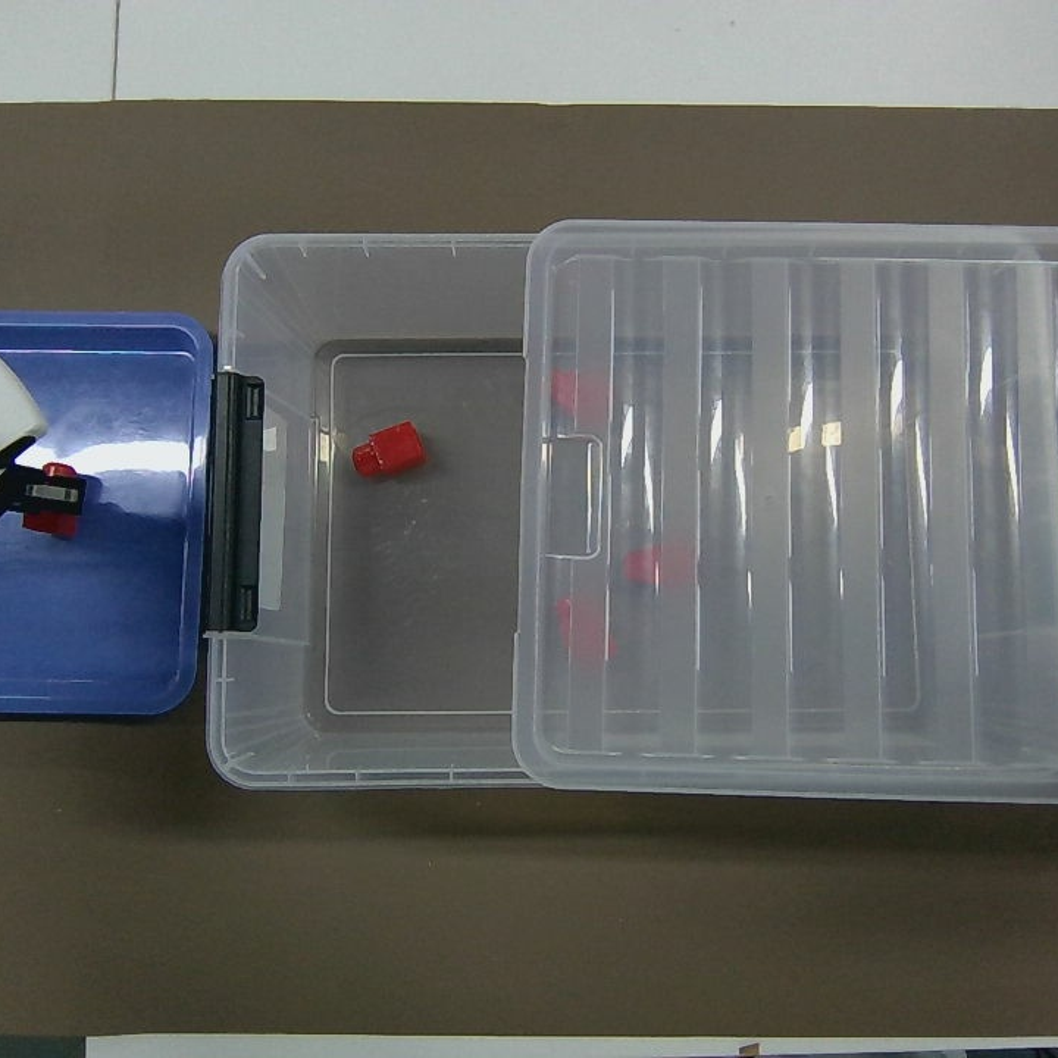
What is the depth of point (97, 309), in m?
0.87
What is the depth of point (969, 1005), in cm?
81.3
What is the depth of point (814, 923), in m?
0.82
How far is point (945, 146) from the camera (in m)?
0.89
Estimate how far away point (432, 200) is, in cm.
89.0
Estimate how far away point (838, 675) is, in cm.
66.3
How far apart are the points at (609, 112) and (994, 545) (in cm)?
50.1
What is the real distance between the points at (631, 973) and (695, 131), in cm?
72.0
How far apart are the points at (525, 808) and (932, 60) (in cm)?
75.1
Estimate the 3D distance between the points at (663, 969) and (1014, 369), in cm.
53.3
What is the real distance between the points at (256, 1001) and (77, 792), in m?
0.22
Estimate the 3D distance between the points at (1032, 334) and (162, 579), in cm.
69.6
